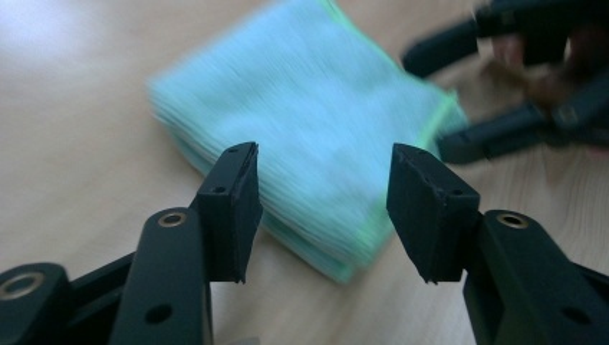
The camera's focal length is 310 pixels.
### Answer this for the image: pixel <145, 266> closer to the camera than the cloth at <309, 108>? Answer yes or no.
Yes.

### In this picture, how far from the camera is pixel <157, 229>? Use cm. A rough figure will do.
7cm.

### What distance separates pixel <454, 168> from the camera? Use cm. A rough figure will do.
17cm.

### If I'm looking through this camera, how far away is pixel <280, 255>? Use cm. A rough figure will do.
13cm.

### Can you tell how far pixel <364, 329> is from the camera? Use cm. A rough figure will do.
12cm.

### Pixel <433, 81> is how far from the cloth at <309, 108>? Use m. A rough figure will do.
0.10m.

